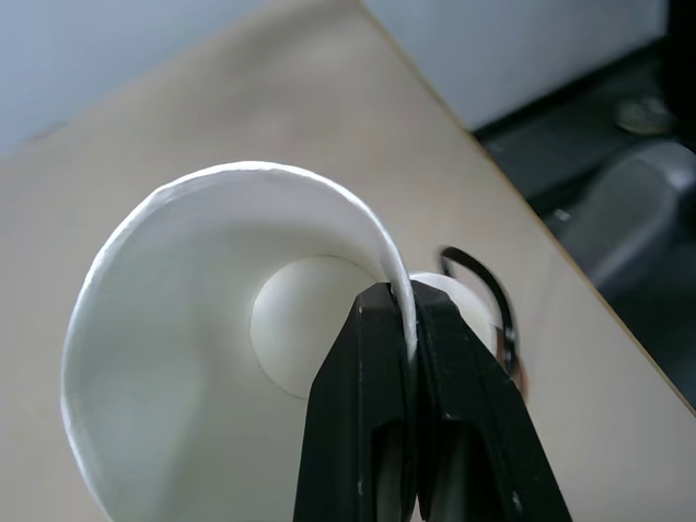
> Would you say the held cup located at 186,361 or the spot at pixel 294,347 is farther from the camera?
The spot at pixel 294,347
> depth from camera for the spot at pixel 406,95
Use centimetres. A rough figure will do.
Roughly 41 centimetres
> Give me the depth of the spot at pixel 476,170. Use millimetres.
Roughly 350 millimetres
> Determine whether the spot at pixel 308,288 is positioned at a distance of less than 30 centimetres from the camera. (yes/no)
Yes
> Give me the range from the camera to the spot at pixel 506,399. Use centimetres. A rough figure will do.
Roughly 6 centimetres
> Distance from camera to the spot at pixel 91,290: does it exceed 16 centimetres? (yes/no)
No
